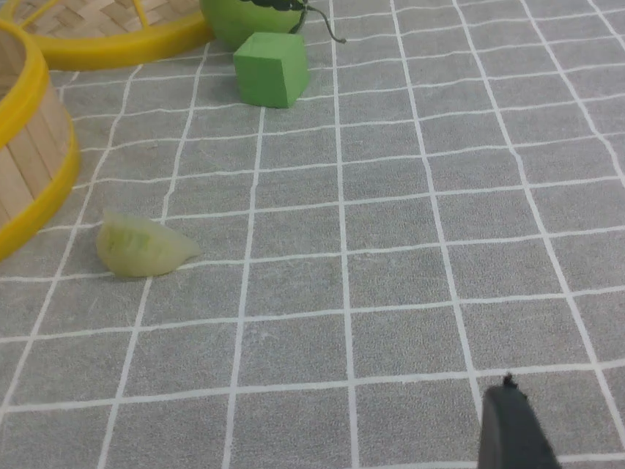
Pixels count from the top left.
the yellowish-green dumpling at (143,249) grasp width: 0.03 metres
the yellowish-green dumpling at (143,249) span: 0.05 metres
